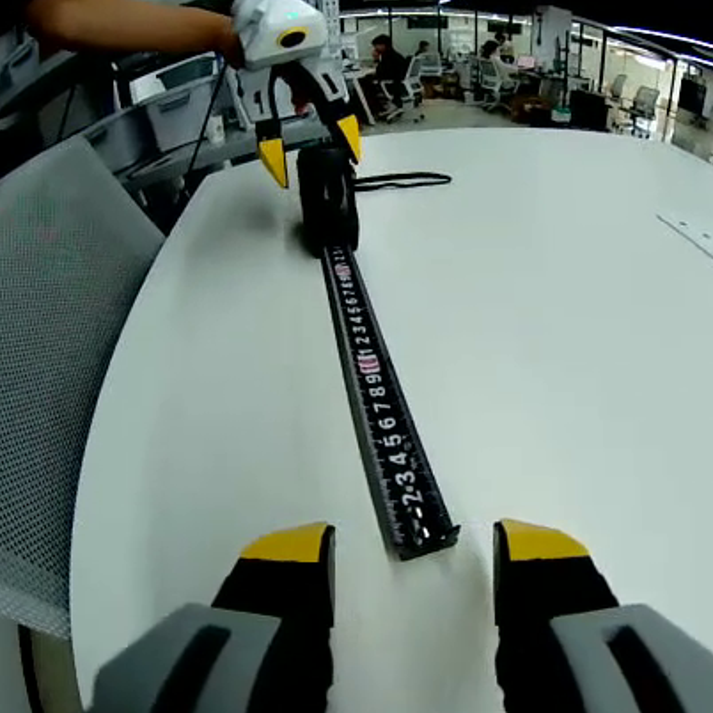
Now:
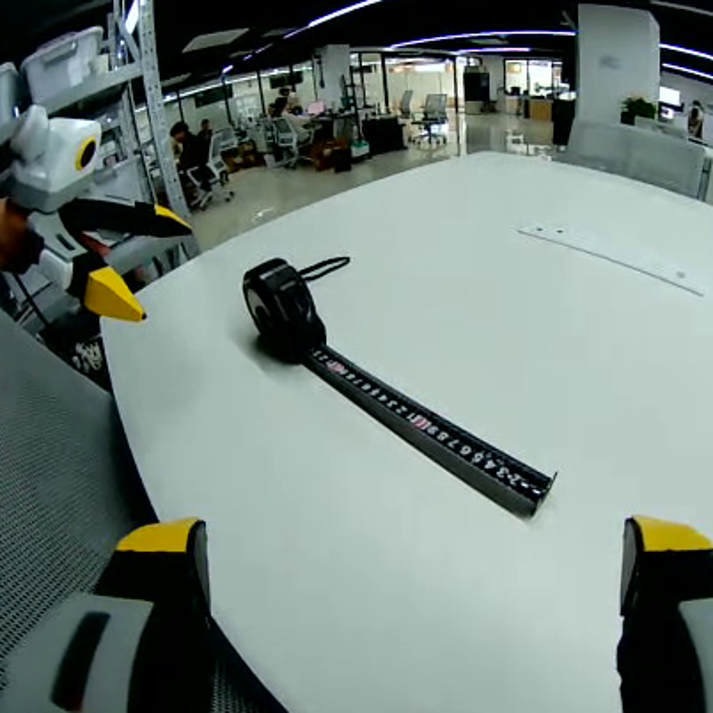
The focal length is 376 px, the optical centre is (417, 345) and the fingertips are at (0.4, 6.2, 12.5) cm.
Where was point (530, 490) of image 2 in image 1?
[419, 525]
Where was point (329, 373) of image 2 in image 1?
[331, 275]
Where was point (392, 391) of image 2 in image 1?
[372, 316]
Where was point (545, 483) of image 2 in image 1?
[446, 530]
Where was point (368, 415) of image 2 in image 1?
[333, 332]
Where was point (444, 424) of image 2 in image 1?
[390, 379]
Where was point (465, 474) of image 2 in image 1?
[365, 452]
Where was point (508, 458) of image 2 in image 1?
[425, 464]
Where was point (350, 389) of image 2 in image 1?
[336, 297]
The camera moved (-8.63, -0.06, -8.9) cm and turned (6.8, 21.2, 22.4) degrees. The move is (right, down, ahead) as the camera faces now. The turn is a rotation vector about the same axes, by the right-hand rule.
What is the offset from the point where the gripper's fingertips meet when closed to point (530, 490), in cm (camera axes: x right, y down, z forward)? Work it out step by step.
Same point in image 1: (419, 525)
Lens distortion: large, but it has little effect on this depth
With the camera's turn undone = (419, 525) rotated by (-6.8, -21.2, -22.4) degrees = (361, 602)
Disparity in x = 361 − 530 = -169 px
Pixels from centre = 361 − 417 = -56 px
Depth = (focal length × move right − pixels from centre × move ahead) / disparity = (376 × (-8.63) − (-56) × (-8.9)) / (-169) = (-3244.88 − 498.4) / (-169) = -3743.28 / (-169) = 22.1 cm
Right of the camera ≈ 7.2 cm
Down from the camera ≈ 9.3 cm
Offset = (right, down, depth) − fingertips = (7.2, 9.3, 22.1) − (0.4, 6.2, 12.5) = (6.8, 3.1, 9.6) cm
Between the fingers? no
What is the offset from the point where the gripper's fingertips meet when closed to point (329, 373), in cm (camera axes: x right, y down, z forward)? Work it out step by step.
Same point in image 1: (331, 275)
Lens distortion: small
With the camera's turn undone = (331, 275) rotated by (-6.8, -21.2, -22.4) degrees = (152, 386)
Disparity in x = 152 − 329 = -177 px
Pixels from centre = 152 − 417 = -265 px
Depth = (focal length × move right − pixels from centre × move ahead) / disparity = (376 × (-8.63) − (-265) × (-8.9)) / (-177) = (-3244.88 − 2358.5) / (-177) = -5603.38 / (-177) = 31.7 cm
Right of the camera ≈ -7.6 cm
Down from the camera ≈ 2.3 cm
Offset = (right, down, depth) − fingertips = (-7.6, 2.3, 31.7) − (0.4, 6.2, 12.5) = (-8.0, -3.9, 19.2) cm
Between the fingers? no
